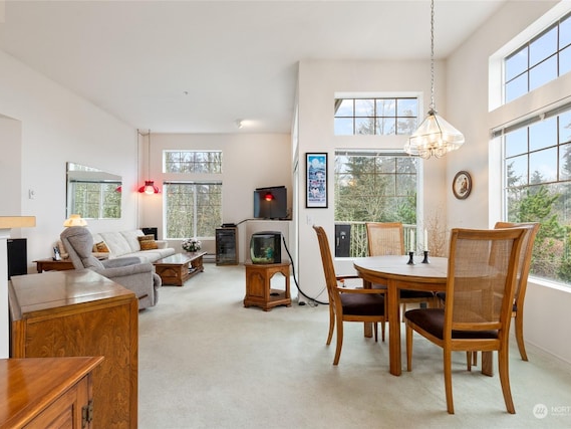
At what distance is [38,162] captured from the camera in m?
4.25

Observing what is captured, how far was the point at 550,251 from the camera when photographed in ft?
8.30

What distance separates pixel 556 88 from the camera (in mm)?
2383

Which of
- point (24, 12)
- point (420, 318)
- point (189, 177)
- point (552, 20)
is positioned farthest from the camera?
point (189, 177)

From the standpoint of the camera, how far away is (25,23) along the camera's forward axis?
3146 millimetres

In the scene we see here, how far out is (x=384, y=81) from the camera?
3910mm

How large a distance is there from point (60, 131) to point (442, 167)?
5652 mm

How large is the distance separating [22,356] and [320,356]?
1901 mm

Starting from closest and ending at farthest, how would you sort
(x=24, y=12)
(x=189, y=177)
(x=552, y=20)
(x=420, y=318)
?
(x=420, y=318)
(x=552, y=20)
(x=24, y=12)
(x=189, y=177)

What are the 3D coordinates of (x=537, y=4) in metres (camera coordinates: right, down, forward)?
(2.15, -1.79, 2.56)

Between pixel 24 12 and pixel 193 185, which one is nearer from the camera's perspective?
pixel 24 12

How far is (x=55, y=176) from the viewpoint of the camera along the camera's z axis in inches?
181

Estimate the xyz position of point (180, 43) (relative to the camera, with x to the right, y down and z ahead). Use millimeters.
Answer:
(-1238, -2004, 3526)

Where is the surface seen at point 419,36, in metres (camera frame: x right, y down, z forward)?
(1.52, -2.01, 3.40)

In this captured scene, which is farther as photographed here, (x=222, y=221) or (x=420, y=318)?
(x=222, y=221)

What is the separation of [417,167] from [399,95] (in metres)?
0.99

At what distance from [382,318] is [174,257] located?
4.34m

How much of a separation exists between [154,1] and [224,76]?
1608 millimetres

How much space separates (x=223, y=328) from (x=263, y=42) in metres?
3.21

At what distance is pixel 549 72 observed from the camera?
2537 mm

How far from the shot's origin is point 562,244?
7.95 feet

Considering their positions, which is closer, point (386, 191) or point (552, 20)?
point (552, 20)

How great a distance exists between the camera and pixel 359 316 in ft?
7.43
